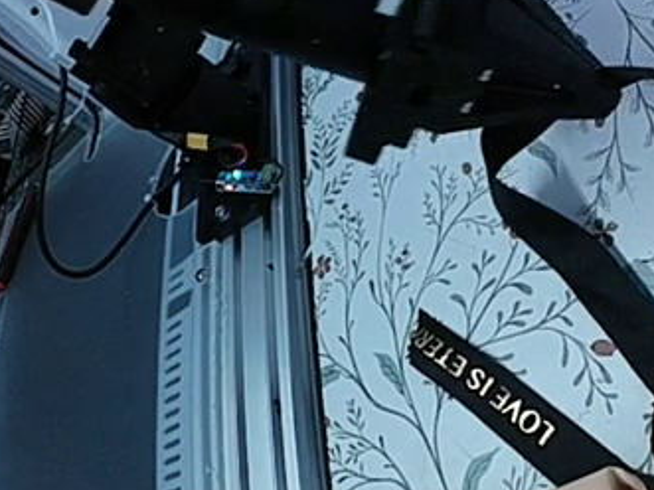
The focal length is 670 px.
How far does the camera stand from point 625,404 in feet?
0.81

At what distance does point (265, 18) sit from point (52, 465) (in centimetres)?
45.4

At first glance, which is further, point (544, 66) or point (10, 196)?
point (10, 196)

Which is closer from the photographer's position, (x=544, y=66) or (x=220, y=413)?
(x=544, y=66)

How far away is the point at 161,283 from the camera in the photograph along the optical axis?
0.52 metres

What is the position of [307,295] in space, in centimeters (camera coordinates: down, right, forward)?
(3.0, -1.2, 39.9)

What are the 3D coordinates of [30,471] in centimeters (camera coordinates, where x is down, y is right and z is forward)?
(20.5, -27.3, 55.4)

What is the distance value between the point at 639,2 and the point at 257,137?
28.2cm

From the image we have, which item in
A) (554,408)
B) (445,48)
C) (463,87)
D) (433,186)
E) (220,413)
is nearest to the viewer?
(445,48)

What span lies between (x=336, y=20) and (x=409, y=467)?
0.20 meters

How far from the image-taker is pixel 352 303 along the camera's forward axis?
1.222 feet

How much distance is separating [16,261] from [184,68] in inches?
18.10

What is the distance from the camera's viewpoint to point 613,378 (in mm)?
254

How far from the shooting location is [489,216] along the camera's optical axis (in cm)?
33.3

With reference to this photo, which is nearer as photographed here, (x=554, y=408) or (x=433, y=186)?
(x=554, y=408)

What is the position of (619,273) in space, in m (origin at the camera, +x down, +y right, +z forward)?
(0.013, 0.125, 0.270)

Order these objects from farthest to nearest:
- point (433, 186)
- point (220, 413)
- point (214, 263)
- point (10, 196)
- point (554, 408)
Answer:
point (10, 196) > point (214, 263) > point (220, 413) > point (433, 186) > point (554, 408)

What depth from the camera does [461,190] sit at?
1.156ft

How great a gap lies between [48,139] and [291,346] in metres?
0.65

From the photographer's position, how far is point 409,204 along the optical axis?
37.3 cm

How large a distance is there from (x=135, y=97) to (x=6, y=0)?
0.11 m

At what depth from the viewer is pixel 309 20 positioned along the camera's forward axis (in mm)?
229

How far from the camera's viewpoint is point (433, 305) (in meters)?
0.33
